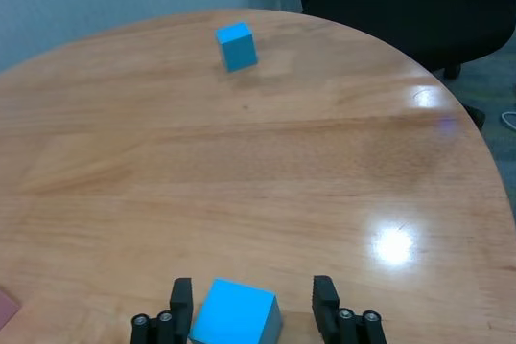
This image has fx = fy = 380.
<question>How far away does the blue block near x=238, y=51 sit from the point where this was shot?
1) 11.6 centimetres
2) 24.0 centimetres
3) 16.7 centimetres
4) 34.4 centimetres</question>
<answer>4)</answer>
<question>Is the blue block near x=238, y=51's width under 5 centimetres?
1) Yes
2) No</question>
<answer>1)</answer>
